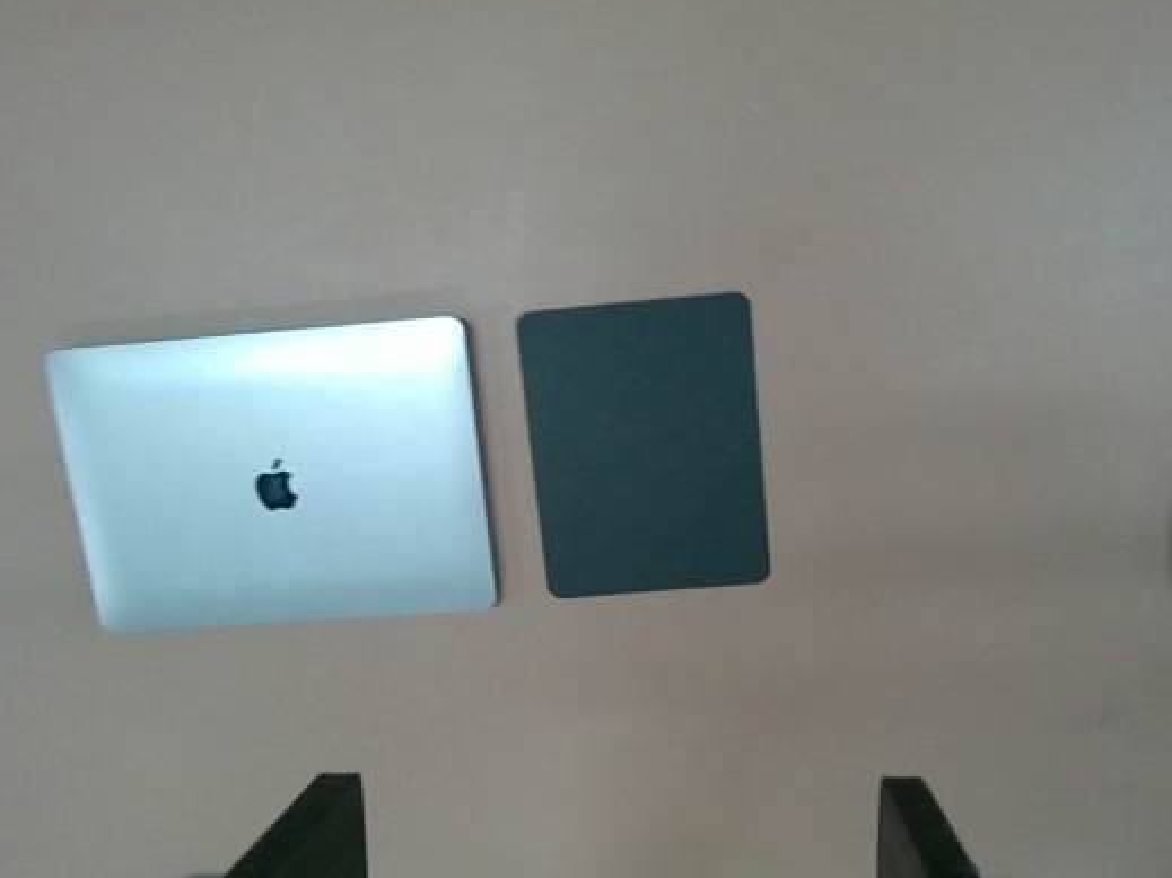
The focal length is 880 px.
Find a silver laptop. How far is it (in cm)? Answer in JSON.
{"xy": [285, 475], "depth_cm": 62.6}
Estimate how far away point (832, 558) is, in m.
0.636
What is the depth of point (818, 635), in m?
0.647
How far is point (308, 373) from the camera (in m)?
0.612
